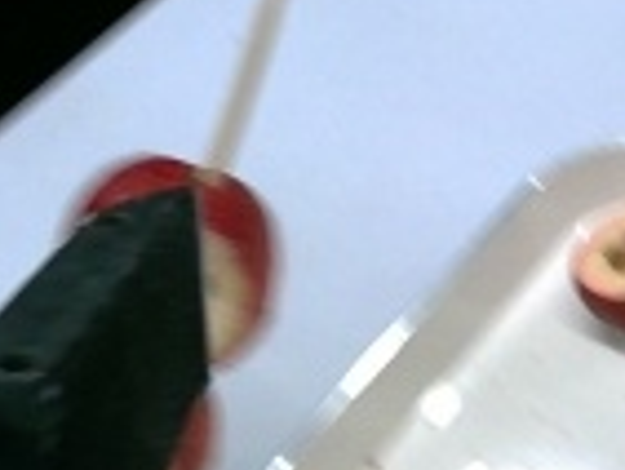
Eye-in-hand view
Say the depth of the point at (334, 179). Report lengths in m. Around 0.338 metres.
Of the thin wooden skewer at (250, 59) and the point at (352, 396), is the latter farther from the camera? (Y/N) N
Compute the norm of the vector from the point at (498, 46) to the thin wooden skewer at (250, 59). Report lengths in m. Straight line: 0.130 metres.
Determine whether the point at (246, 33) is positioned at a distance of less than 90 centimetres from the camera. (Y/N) Y
